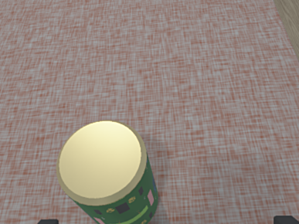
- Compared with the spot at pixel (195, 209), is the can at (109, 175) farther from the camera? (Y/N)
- N
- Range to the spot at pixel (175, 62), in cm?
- 42.8 centimetres
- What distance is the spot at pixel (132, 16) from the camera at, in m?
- 0.496 metres
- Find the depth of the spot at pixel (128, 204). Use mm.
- 233 millimetres
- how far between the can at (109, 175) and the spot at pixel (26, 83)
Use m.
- 0.280 metres
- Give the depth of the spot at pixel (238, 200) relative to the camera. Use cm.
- 31.2 centimetres
